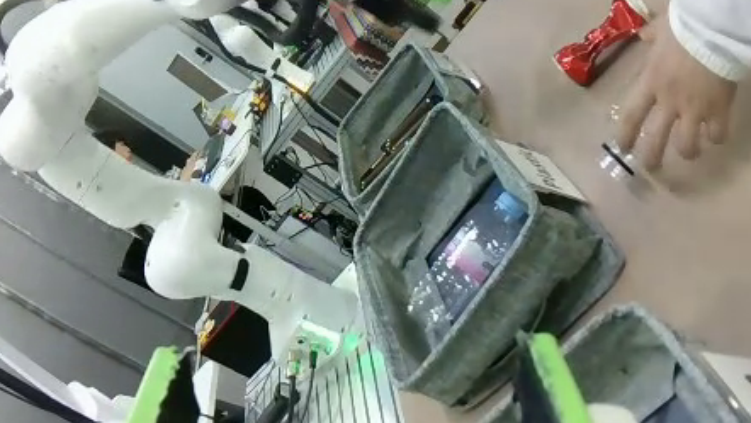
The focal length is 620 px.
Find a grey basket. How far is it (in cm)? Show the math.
Location: (374, 126)
Edge pixels: (340, 164), (457, 69)
Span in pixels = √((457 - 340)² + (164 - 69)²) = 151 px
Actual span ≈ 24.9 cm
Distance from the camera = focal length · actual span / span in pixels = 620 · 24.9 / 151 = 102.2 cm
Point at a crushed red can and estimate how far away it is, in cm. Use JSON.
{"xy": [578, 58], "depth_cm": 66.9}
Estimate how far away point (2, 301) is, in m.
3.550
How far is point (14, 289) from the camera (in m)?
3.656
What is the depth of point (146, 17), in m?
0.688
